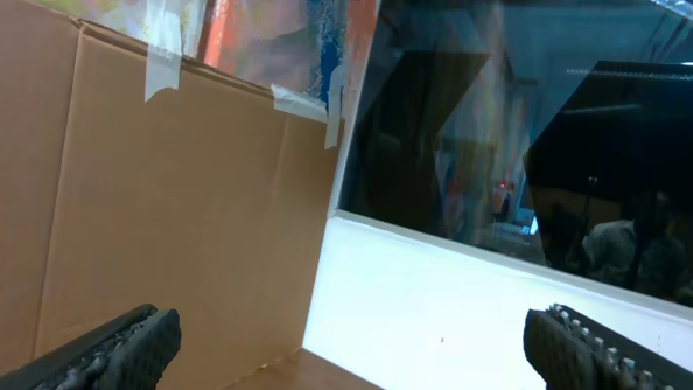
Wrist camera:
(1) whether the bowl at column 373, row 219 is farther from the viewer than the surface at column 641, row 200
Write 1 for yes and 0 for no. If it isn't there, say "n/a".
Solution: n/a
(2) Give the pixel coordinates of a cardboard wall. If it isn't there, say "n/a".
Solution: column 154, row 216
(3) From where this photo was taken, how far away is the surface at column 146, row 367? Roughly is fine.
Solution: Depth: 86 mm.
